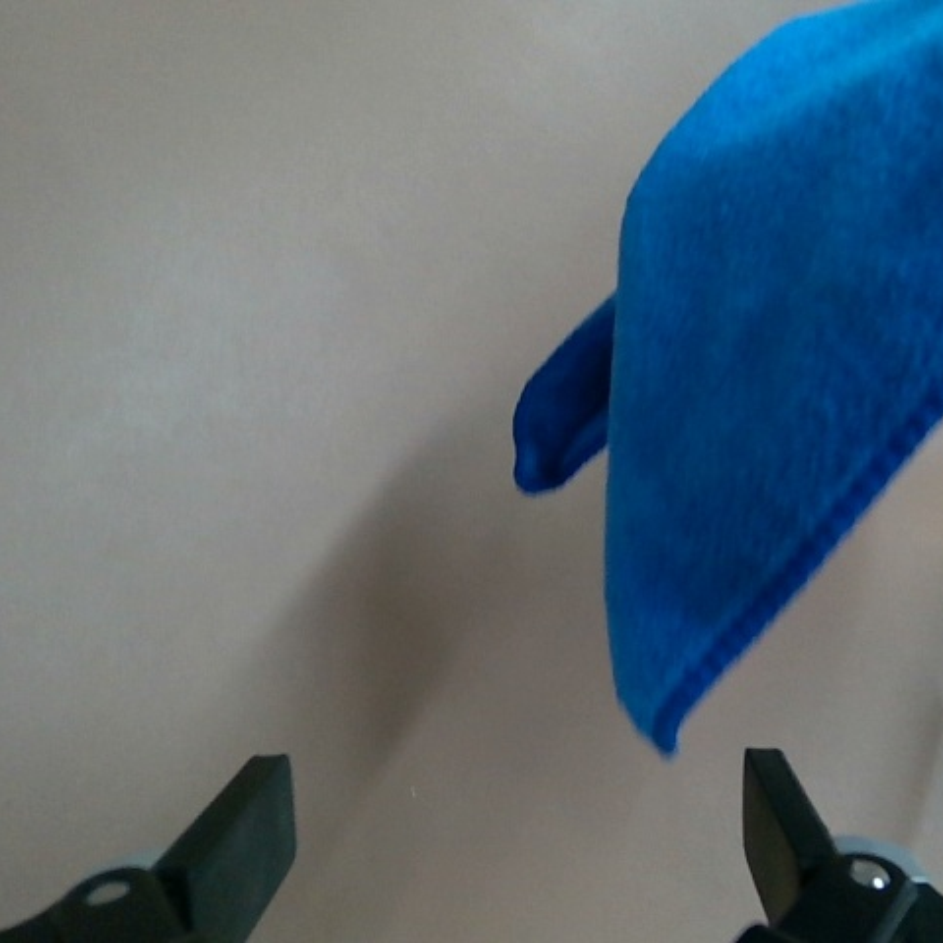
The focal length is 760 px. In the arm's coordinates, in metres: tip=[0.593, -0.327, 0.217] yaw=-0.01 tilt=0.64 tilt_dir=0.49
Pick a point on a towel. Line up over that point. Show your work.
Towel: pixel (906, 177)
Where the gripper would land: (283, 703)
Error right in the picture ≈ 0.018 m
Error up in the picture ≈ 0.096 m
Picture right, in the arm's axes = (cos(yaw), sin(yaw)) = (cos(-0.01), sin(-0.01)) = (1.000, -0.010)
Picture up, in the arm's axes = (-sin(yaw), cos(yaw)) = (0.010, 1.000)
Move = error right · picture right + error up · picture up = 0.018 · (1.000, -0.010) + 0.096 · (0.010, 1.000) = (0.019, 0.096) m
Goal = tip + move = (0.593, -0.327) + (0.019, 0.096) = (0.612, -0.231) m
Length of the move = √(0.019² + 0.096²) = 0.098 m
Lined up to begin with (within 0.02 m)? 0.098 ≥ 0.02, so no
